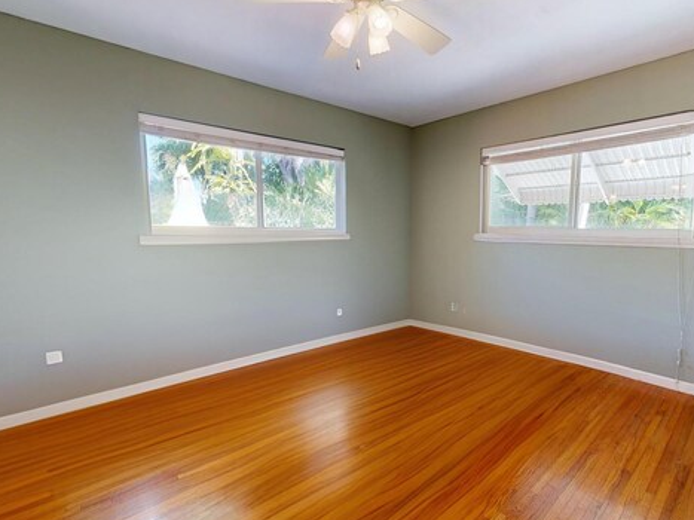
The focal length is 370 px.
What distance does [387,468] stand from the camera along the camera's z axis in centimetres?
193

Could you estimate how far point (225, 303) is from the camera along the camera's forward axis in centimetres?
345

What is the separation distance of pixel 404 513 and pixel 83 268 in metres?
2.65

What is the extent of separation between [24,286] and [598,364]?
4.44m

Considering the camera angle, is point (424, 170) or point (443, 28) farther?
point (424, 170)

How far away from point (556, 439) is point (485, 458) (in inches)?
20.4

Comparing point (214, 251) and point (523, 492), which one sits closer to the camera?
point (523, 492)

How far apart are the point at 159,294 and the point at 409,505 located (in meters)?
2.44

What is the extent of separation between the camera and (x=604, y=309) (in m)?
2.98

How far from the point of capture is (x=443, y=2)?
2071mm

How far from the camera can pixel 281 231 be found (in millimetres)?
3773

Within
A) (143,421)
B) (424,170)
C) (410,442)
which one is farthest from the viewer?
(424,170)

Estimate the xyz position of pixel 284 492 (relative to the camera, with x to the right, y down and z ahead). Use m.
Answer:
(-0.28, 1.12, 1.82)

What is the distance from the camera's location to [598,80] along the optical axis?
9.48ft

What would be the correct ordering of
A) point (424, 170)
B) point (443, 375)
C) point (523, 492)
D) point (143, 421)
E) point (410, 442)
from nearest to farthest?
point (523, 492)
point (410, 442)
point (143, 421)
point (443, 375)
point (424, 170)

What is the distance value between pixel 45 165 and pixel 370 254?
291 cm

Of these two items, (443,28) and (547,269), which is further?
(547,269)

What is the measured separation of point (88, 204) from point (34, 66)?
2.95 feet

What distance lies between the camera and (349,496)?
5.75ft

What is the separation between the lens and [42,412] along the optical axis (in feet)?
9.06

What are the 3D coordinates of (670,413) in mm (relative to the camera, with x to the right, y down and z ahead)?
(2243, 1066, 2239)

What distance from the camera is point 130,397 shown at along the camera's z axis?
9.91ft

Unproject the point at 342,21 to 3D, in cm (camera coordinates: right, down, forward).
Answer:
(-1, -119, 184)
